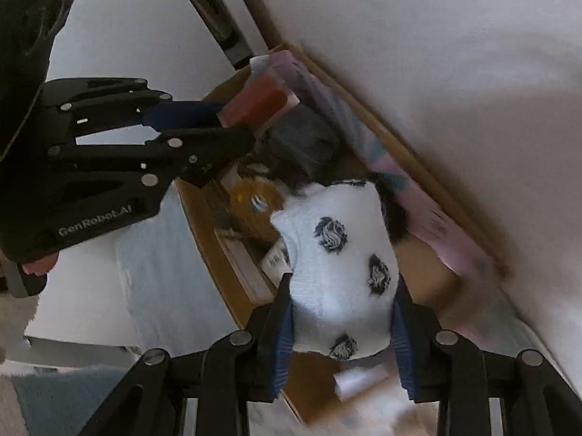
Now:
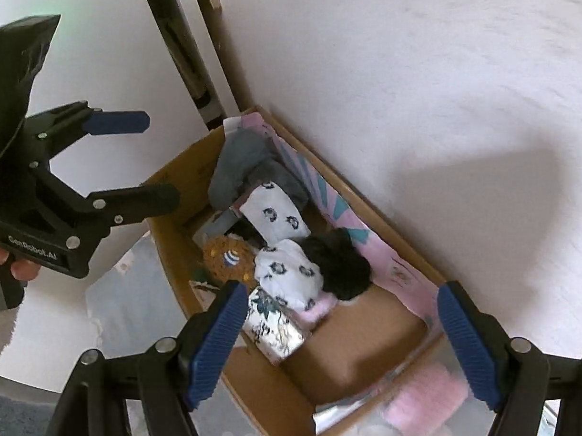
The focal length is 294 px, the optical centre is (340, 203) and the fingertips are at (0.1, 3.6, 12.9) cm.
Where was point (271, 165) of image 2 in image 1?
[303, 104]
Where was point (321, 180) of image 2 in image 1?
[357, 120]
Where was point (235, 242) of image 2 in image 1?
[263, 186]
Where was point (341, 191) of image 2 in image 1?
[378, 133]
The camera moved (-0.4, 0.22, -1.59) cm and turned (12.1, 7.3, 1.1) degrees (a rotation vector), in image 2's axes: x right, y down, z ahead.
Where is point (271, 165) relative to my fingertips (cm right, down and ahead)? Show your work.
In image 1: (303, 104)
Lens distortion: small
Without the rotation = (303, 104) rotated by (-12.1, -7.3, -1.1) degrees = (265, 169)
Shift in x = 265 - 271 = -6 px, too small to triangulate
Depth by eye: about 33.3 cm
Right of the camera: about -8.0 cm
Down from the camera: about -4.5 cm
Offset = (right, down, depth) - fingertips = (-8.0, -4.5, 33.3) - (0.1, 3.6, 12.9) = (-8.1, -8.1, 20.4) cm
Between the fingers? no
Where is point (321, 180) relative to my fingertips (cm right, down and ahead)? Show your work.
In image 1: (357, 120)
Lens distortion: small
Without the rotation = (357, 120) rotated by (-12.1, -7.3, -1.1) degrees = (318, 184)
Shift in y = 184 - 180 = 4 px, too small to triangulate
Depth by eye: about 28.8 cm
Right of the camera = (x - centre x) * depth / focal length = (321 - 340) * 28.8 / 294 = -1.9 cm
Down from the camera = (y - centre y) * depth / focal length = (180 - 203) * 28.8 / 294 = -2.3 cm
Offset = (right, down, depth) - fingertips = (-1.9, -2.3, 28.8) - (0.1, 3.6, 12.9) = (-2.0, -5.9, 15.9) cm
Between the fingers? no
